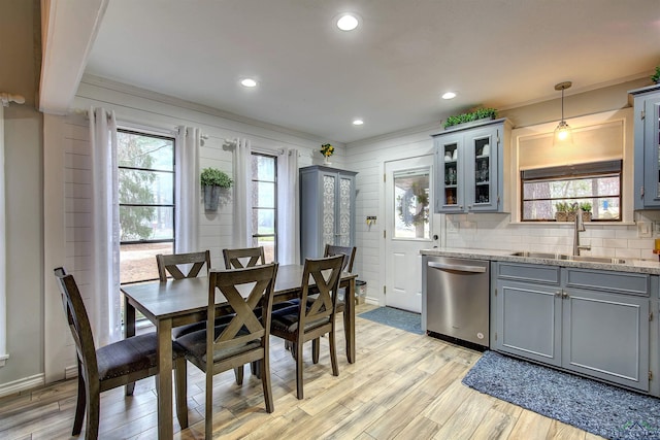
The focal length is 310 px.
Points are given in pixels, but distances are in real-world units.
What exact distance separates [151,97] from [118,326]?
227 cm

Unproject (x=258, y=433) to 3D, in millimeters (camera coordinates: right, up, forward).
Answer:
(-453, -1348, 1945)

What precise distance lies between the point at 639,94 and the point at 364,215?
338cm

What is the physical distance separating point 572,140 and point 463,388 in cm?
271

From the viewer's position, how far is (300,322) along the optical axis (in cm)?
238

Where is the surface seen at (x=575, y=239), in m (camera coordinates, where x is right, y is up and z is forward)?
(2.43, -0.19, 3.05)

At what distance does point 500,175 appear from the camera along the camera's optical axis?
338 centimetres

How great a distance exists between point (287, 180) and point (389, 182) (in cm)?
159

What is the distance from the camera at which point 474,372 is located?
8.87 feet

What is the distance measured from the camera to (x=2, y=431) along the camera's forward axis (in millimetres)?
1978

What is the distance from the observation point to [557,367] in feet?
8.85

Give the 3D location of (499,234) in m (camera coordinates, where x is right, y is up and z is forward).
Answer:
(2.02, -0.17, 3.67)

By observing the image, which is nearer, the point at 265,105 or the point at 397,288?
the point at 265,105

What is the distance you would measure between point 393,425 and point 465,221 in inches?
106

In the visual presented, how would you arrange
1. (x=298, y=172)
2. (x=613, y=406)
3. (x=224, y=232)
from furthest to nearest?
(x=298, y=172) → (x=224, y=232) → (x=613, y=406)

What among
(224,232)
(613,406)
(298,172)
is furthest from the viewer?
(298,172)

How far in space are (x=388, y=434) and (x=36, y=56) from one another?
385cm

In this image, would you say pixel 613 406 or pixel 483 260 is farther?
pixel 483 260

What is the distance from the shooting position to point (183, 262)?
9.27ft

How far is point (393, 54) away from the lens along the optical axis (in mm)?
2453

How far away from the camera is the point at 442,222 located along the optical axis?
13.6 ft

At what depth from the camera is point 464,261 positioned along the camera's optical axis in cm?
324

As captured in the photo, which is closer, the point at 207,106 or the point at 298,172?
the point at 207,106
